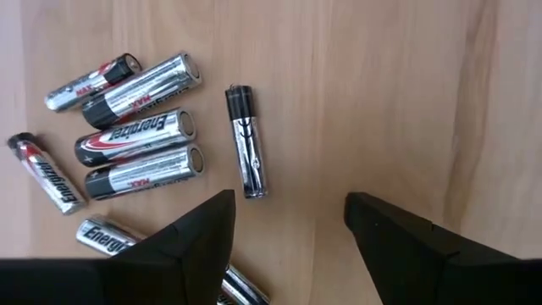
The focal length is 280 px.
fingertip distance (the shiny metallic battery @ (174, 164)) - 0.051m
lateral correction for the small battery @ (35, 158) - left
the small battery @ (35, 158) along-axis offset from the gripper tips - 0.018m
